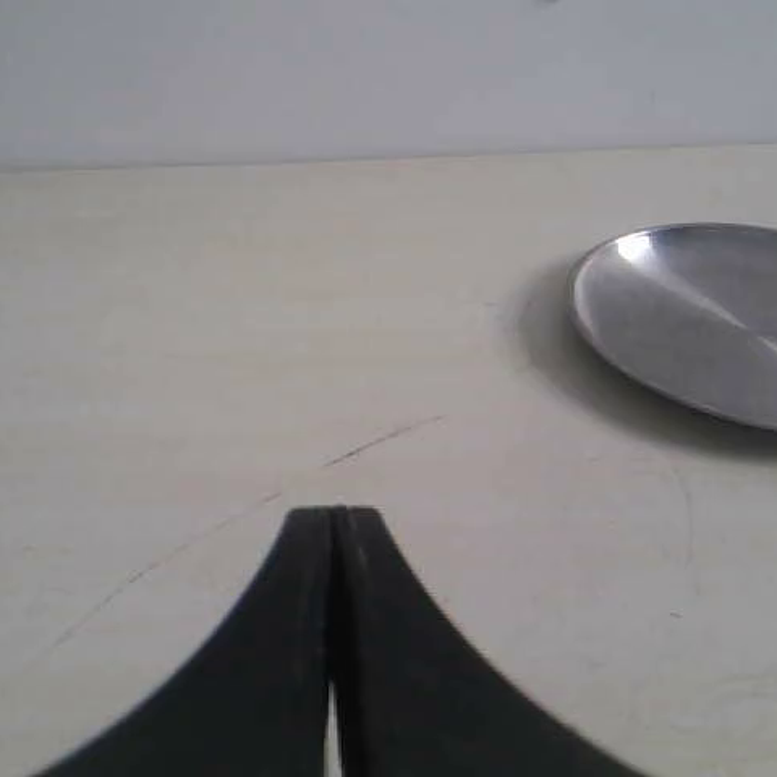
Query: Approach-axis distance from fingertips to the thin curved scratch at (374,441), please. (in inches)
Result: 9.7
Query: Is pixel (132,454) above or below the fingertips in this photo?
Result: Above.
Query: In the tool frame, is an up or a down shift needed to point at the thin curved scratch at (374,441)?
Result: down
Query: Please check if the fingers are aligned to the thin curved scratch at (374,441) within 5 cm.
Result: No.
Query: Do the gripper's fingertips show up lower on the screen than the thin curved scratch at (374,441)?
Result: Yes.
